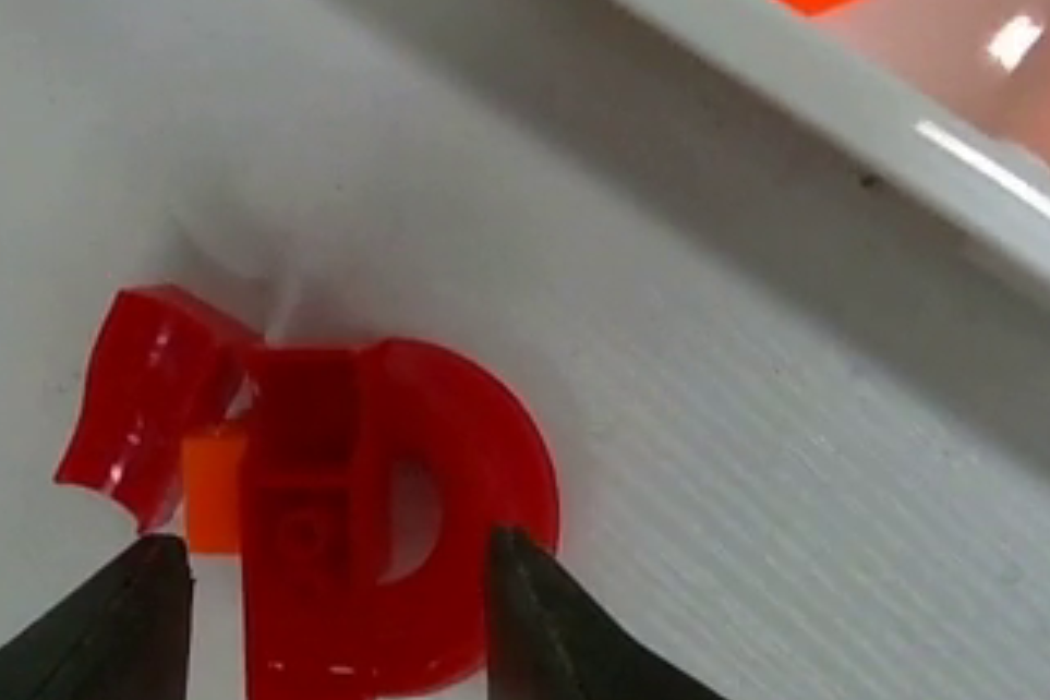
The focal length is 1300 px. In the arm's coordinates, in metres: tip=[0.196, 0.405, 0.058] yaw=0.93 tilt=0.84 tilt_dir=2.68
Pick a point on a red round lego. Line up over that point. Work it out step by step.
Red round lego: pixel (390, 498)
Spot straight below the gripper: (365, 535)
Error right in the image ≈ 0.001 m
Error up in the image ≈ 0.003 m
Image right, in the arm's axes = (cos(yaw), sin(yaw)) = (cos(0.93), sin(0.93)) = (0.598, 0.802)
Image up, in the arm's axes = (-sin(yaw), cos(yaw)) = (-0.802, 0.598)
Move = error right × image right + error up × image up = 0.001 × (0.598, 0.802) + 0.003 × (-0.802, 0.598) = (-0.002, 0.003) m
Target = tip + move = (0.196, 0.405) + (-0.002, 0.003) = (0.194, 0.408) m
Distance to move = √((-0.002)² + 0.003²) = 0.004 m
Lined up before the move (within 0.02 m)? 0.004 < 0.02, so yes
